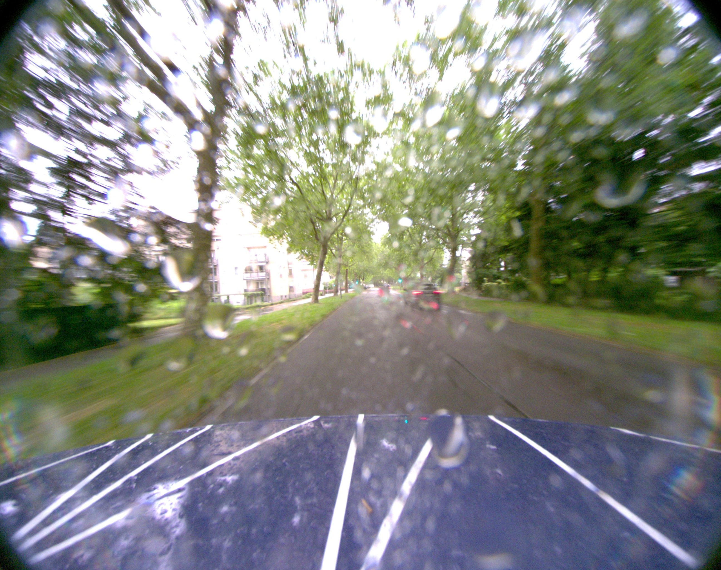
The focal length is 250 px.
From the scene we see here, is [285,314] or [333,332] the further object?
[285,314]

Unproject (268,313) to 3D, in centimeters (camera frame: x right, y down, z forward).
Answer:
(-638, 177, 1719)

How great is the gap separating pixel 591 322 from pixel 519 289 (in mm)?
17686

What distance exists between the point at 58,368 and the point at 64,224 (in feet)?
19.7

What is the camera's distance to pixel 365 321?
11.3 m

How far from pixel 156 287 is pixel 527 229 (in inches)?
933

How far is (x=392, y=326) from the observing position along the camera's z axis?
985cm

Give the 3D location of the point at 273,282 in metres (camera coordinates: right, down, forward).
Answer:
(-14.73, -0.97, 42.07)

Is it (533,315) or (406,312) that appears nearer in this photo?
(533,315)

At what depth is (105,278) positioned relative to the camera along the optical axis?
11.0 m

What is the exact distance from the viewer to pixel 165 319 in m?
18.1

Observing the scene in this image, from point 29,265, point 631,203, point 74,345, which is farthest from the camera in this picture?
point 631,203

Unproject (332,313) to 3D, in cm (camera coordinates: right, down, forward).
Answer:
(-181, 154, 1542)

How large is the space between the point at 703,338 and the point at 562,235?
10.7 m

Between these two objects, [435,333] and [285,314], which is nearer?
[435,333]

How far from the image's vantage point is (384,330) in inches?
356

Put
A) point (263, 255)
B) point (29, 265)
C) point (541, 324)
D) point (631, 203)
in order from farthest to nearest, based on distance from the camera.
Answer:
point (263, 255), point (631, 203), point (29, 265), point (541, 324)

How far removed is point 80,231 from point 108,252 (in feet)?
6.96

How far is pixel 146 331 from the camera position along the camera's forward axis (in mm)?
12429

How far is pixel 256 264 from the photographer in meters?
40.7

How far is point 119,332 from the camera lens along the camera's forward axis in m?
11.0

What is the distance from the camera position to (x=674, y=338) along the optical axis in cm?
569

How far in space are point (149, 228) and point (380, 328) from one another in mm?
12761
